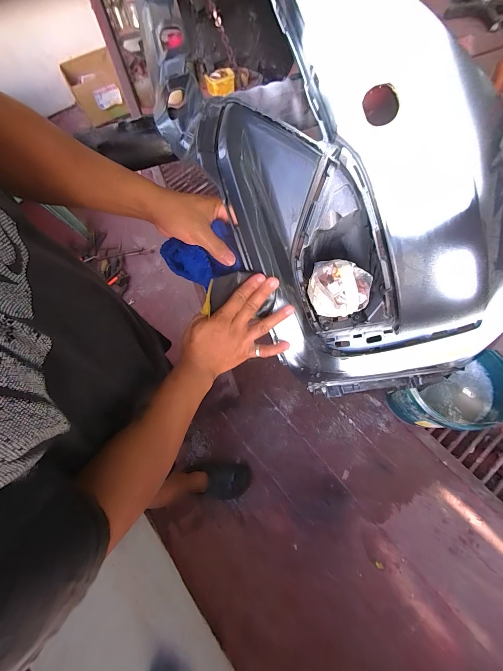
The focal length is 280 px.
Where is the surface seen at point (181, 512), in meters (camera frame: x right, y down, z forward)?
(-0.283, 0.723, 1.119)

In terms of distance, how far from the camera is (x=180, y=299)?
147.4 cm

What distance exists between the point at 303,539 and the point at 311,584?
0.13 metres

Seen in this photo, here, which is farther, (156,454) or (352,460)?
(352,460)

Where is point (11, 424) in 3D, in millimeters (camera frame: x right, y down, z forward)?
(-175, 65, 200)

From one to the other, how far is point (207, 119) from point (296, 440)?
111.5 cm

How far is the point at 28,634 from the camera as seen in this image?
0.22 m

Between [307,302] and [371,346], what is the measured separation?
0.15 metres

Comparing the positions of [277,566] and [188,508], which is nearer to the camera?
[277,566]

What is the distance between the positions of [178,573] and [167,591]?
8.15 inches

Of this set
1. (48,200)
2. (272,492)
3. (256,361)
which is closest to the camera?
(48,200)

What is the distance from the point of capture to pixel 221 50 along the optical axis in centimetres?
124.8

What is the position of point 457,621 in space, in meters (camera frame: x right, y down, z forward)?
(0.722, 1.001, 0.954)

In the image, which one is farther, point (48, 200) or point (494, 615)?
point (494, 615)

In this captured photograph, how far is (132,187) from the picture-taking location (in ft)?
1.17

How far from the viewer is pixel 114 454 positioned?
0.32 m

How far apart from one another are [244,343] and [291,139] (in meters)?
0.28

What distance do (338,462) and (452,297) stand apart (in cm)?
91.8

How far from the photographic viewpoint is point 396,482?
3.528ft

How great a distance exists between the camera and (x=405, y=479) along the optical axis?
107.9 cm

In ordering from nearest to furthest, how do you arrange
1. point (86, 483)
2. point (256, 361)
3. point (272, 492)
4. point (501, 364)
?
point (86, 483), point (501, 364), point (272, 492), point (256, 361)

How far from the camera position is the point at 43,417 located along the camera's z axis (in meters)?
0.23

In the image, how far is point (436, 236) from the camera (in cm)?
37.5
